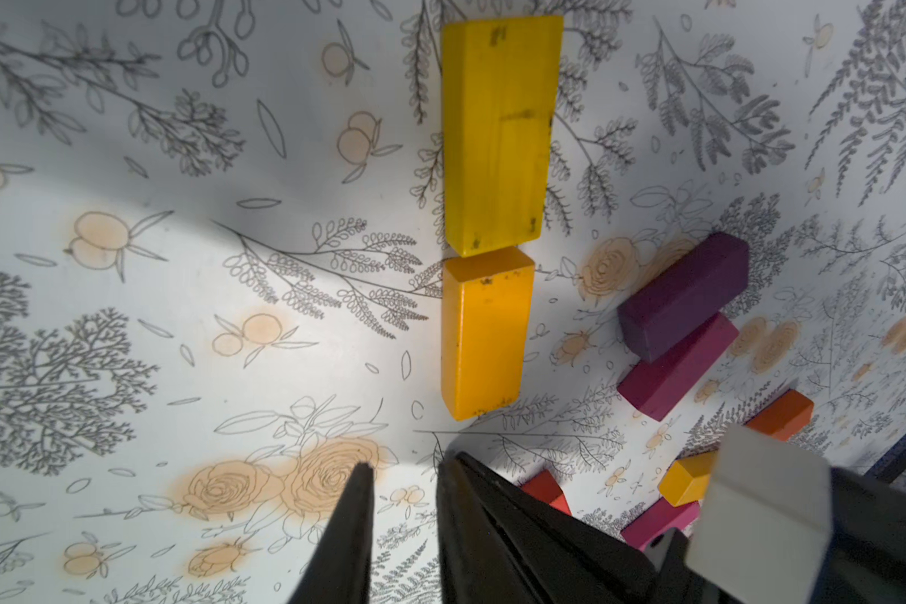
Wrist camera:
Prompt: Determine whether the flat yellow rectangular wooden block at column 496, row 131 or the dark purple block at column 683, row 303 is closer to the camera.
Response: The flat yellow rectangular wooden block.

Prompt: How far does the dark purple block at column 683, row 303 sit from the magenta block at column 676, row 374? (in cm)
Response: 4.5 cm.

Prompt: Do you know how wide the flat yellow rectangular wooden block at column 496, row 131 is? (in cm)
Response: 3.1 cm.

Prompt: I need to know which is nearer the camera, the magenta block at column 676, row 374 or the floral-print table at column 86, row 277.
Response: The floral-print table.

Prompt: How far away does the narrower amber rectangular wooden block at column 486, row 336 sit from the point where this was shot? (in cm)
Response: 13.3 cm.

